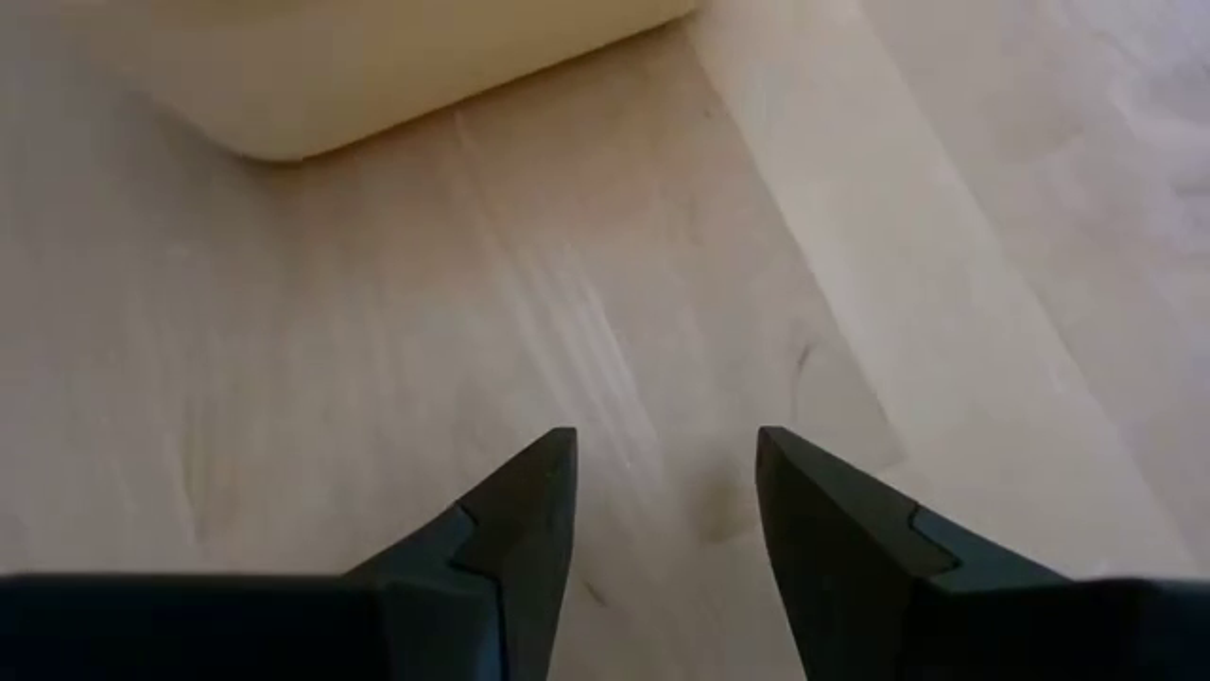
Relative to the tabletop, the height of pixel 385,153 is 0.00 m.
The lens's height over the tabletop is 0.13 m.
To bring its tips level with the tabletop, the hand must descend 0.02 m.
